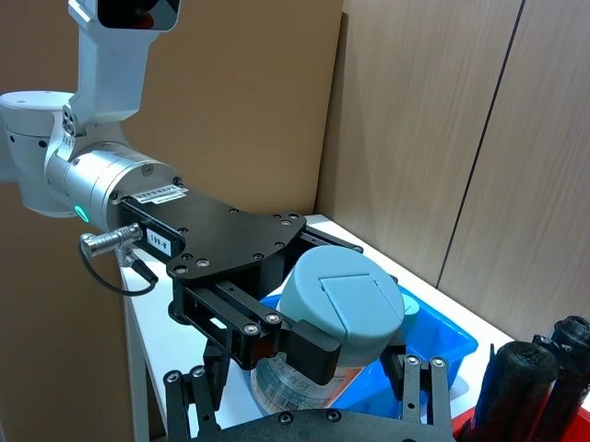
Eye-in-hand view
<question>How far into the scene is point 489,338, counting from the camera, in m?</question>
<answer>roughly 0.548m</answer>
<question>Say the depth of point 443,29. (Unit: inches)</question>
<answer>roughly 23.2in</answer>
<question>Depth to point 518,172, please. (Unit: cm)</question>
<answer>roughly 52.4cm</answer>
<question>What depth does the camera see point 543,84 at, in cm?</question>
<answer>roughly 48.4cm</answer>
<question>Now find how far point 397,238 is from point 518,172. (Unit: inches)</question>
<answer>roughly 10.5in</answer>
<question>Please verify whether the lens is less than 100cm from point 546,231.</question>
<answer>yes</answer>
